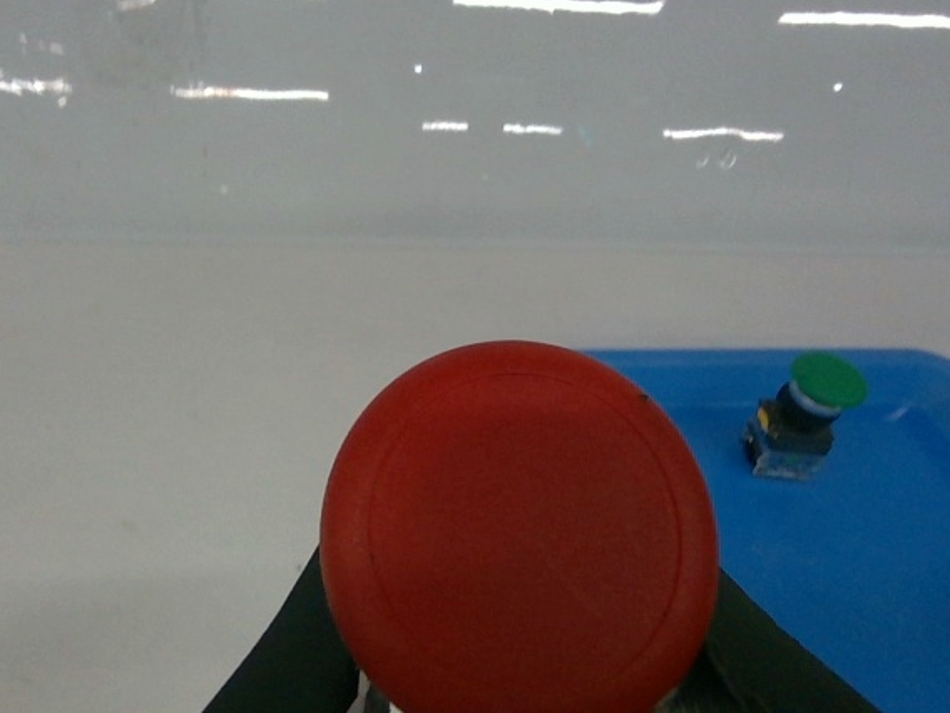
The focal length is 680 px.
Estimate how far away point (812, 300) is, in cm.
53.8
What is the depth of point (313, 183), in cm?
53.9
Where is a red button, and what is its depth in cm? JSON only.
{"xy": [520, 561], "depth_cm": 6.2}
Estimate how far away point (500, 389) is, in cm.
6.7
